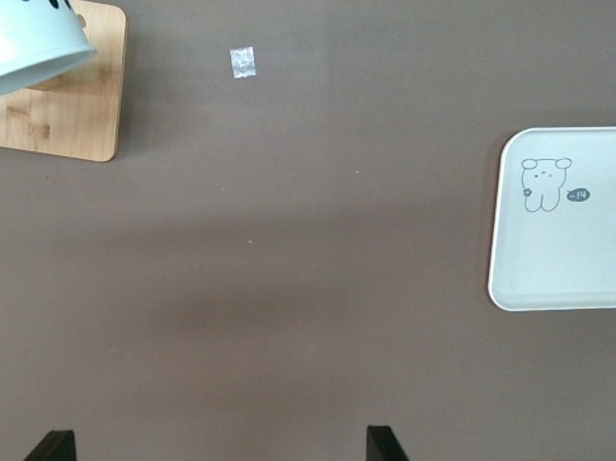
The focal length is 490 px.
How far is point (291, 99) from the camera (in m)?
0.539
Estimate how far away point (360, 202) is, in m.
0.570
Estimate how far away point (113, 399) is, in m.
0.621
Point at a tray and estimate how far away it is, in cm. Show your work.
Position in the image: (574, 247)
Opposite edges: (573, 128), (573, 307)
Span in the image = 307 − 128 = 179 px
Real span ≈ 21.8 cm
Depth = focal length × real span ÷ span in the image = 490 × 21.8 ÷ 179 = 59.7 cm
